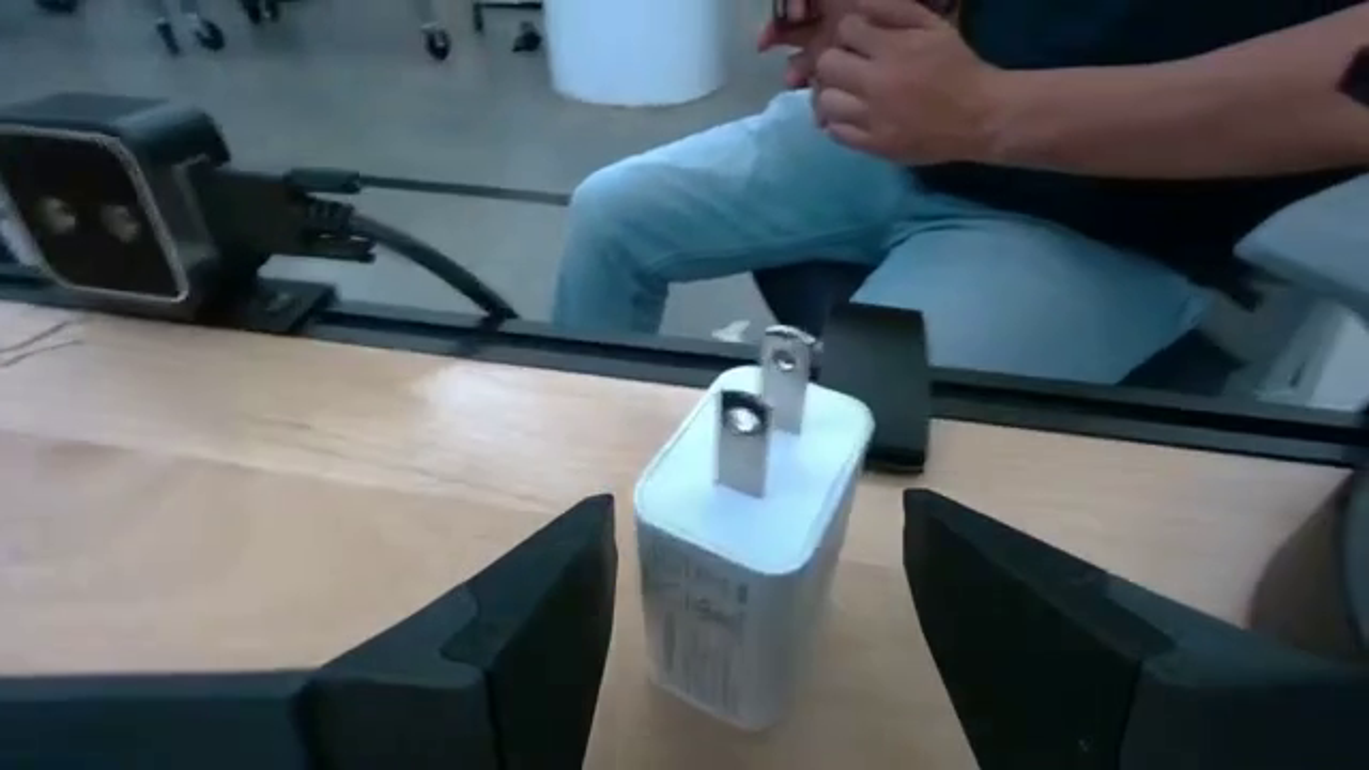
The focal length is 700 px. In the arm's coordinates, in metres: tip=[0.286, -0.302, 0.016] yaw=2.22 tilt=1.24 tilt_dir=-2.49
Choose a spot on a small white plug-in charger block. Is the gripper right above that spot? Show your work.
Small white plug-in charger block: pixel (749, 480)
Where the gripper would land: (754, 513)
Offset right in the image ≈ -0.002 m
Offset up in the image ≈ -0.014 m (measured in the arm's xy plane; from this camera angle, the point appears above the landing spot)
Image right, in the arm's axes = (cos(yaw), sin(yaw)) = (cos(2.22), sin(2.22)) = (-0.605, 0.797)
Image up, in the arm's axes = (-sin(yaw), cos(yaw)) = (-0.797, -0.605)
Move = offset right * image right + offset up * image up = -0.002 * (-0.605, 0.797) + (-0.014) * (-0.797, -0.605) = (0.012, 0.007) m
Goal = tip + move = (0.286, -0.302) + (0.012, 0.007) = (0.298, -0.295) m
Length of the move = sqrt(0.012^2 + 0.007^2) = 0.014 m
Lined up (within 0.02 m)? 0.014 < 0.02, so yes
